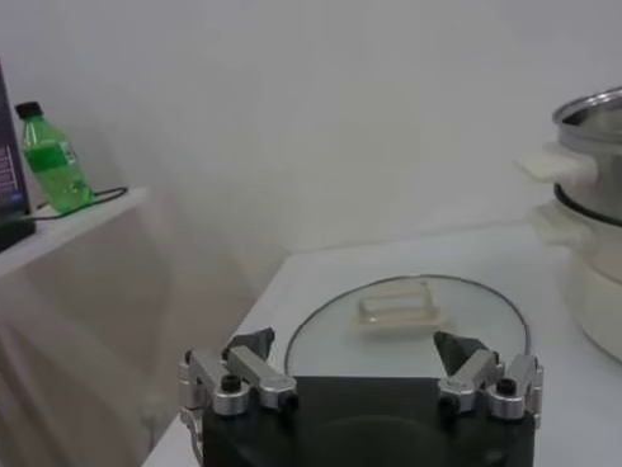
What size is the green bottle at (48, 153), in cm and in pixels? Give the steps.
Actual size ≈ 16.6 cm
Edges: (23, 102), (76, 208)
Apparent size = √((76 - 23)² + (208 - 102)²) = 119 px
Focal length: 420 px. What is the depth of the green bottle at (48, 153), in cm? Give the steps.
Distance from the camera = focal length × actual size / apparent size = 420 × 16.6 / 119 = 58.6 cm
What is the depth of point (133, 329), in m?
1.03
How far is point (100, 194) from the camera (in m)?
0.71
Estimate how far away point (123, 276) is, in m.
0.96
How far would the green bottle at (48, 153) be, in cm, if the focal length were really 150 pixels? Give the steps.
Distance from the camera = focal length × actual size / apparent size = 150 × 16.6 / 119 = 20.9 cm
